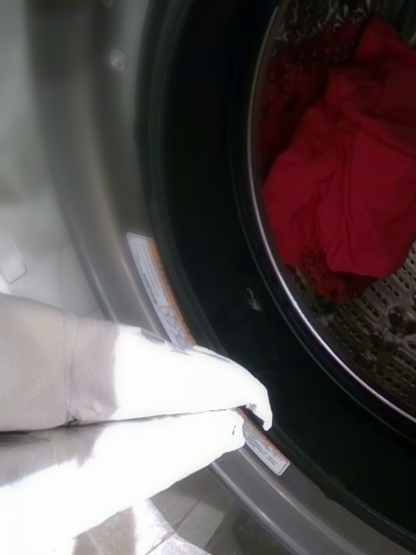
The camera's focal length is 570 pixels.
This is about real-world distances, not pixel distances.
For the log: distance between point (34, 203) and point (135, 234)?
0.124 meters
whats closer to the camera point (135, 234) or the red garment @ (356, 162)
point (135, 234)
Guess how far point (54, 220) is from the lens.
0.522 meters
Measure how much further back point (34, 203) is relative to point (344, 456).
0.089 meters
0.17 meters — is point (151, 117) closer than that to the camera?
no
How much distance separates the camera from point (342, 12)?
0.656 meters
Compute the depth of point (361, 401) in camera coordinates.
0.491 meters
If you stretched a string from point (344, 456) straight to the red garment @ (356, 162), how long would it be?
0.322 meters
